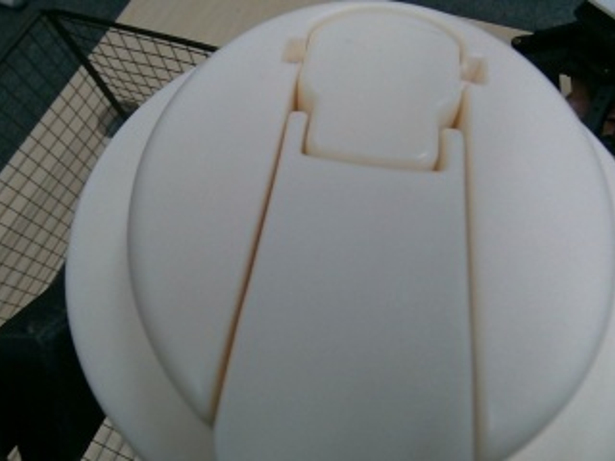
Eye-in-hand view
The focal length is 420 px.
depth reading for the lid at pixel (373, 239): 57mm.
the surface at (590, 394) observed depth: 57mm.
the surface at (210, 296) depth estimate: 56mm.
closer: the surface at (54, 177) or the surface at (564, 20): The surface at (54, 177).
the surface at (108, 429) distance to camera: 324mm.
